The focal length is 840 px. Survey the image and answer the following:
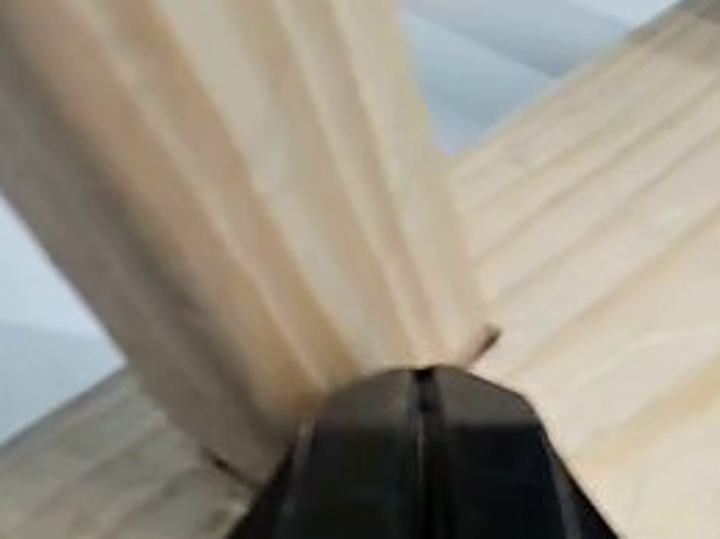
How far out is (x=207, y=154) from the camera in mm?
79

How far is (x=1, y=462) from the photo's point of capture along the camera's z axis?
10.7cm

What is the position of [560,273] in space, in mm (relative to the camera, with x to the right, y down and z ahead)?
(31, 1, 128)

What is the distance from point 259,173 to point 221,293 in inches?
0.49

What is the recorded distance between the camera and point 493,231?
0.137 m

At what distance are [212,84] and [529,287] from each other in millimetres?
64

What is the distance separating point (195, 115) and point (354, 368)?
3.5 centimetres

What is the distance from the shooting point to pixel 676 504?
0.310 feet

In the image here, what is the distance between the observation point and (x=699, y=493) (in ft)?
0.314

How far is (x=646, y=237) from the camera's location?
13.4cm

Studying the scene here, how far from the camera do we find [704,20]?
7.64 inches

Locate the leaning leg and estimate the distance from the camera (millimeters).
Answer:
(109, 20), 72 millimeters

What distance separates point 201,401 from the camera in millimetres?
94

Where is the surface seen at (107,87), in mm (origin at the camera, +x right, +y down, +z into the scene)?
(-21, -15, 73)
